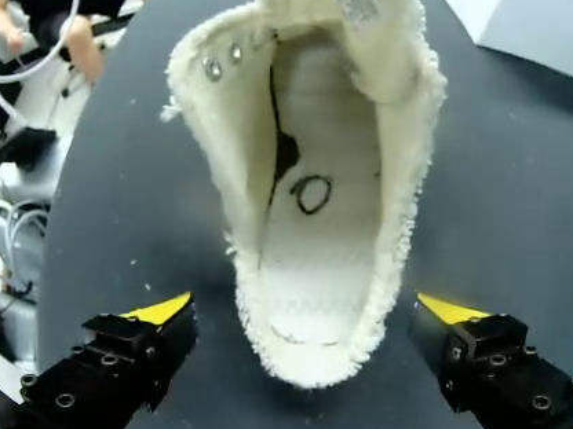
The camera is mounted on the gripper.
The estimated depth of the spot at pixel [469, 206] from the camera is 17.3 centimetres.
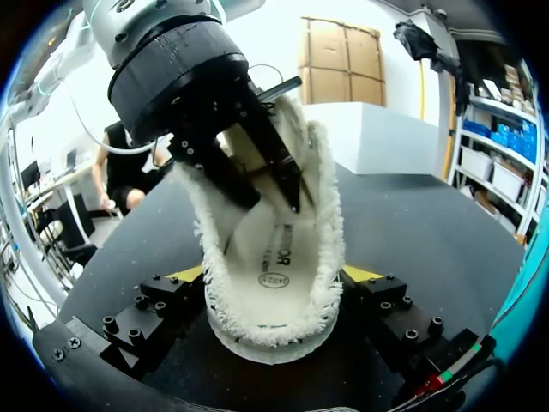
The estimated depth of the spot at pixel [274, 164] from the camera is 13.6 centimetres.
